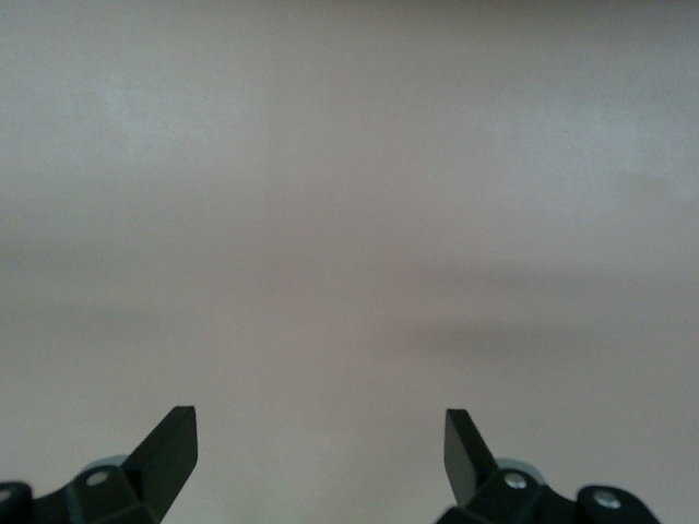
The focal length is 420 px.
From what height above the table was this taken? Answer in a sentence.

The camera is at 0.557m.

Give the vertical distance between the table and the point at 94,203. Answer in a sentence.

Its height is 0.000m.

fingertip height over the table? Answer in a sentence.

The drop is 0.409m.

